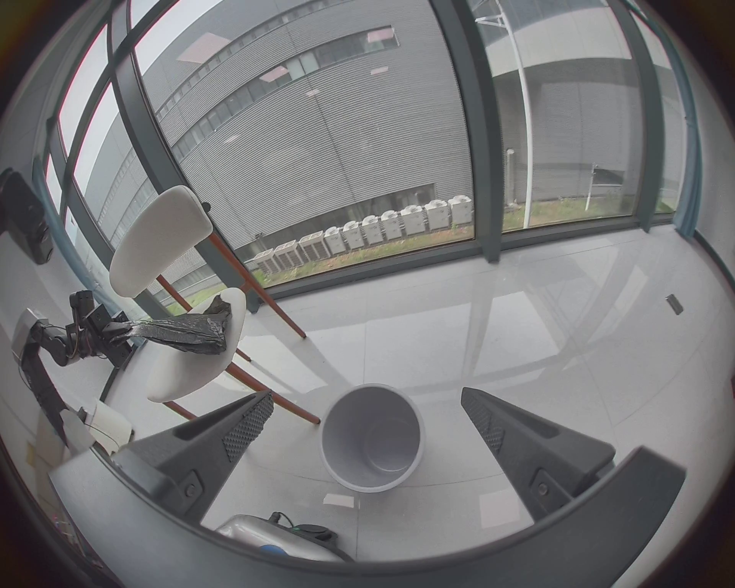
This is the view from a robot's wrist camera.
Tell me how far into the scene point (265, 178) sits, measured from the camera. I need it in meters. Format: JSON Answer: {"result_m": 0.847}
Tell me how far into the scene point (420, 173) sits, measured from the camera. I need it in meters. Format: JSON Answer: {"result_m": 0.796}
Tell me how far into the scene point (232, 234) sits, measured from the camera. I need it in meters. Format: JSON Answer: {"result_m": 0.989}
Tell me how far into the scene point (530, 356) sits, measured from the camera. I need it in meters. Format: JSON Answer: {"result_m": 0.509}
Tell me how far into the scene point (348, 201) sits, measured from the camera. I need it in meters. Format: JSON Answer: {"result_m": 0.895}
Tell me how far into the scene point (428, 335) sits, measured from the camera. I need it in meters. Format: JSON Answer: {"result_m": 0.704}
